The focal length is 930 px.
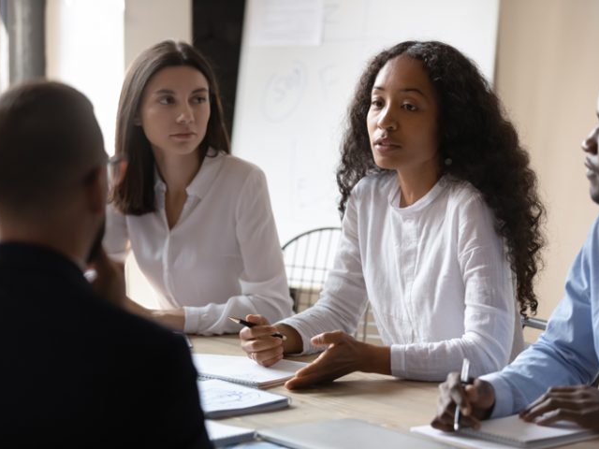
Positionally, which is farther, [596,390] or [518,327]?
[518,327]

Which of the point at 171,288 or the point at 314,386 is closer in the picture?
the point at 314,386

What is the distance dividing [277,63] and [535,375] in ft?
7.92

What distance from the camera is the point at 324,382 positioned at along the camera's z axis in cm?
174

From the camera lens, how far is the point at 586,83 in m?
3.28

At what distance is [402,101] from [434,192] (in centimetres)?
22

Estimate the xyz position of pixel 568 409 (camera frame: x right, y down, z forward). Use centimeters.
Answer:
(41, 28, 143)

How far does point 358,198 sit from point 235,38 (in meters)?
1.87

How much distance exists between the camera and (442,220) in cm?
207

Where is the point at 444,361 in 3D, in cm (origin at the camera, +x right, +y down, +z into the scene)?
(28, 27, 180)

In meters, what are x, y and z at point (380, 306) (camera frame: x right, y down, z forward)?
(0.19, 0.20, 2.22)

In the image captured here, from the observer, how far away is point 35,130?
2.92 feet

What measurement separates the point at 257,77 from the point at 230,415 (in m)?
2.56

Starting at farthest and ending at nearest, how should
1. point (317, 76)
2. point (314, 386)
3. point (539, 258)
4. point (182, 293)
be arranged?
point (317, 76) > point (182, 293) > point (539, 258) > point (314, 386)

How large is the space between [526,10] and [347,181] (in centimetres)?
143

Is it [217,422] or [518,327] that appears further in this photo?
[518,327]

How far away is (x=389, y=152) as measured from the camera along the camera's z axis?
2085mm

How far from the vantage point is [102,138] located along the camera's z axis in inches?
37.3

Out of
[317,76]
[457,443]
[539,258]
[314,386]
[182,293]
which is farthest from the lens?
[317,76]

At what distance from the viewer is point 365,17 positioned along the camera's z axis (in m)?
3.59

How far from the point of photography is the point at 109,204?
2.63 m

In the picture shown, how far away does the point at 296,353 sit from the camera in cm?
203

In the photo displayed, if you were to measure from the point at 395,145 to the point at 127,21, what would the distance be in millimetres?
1931
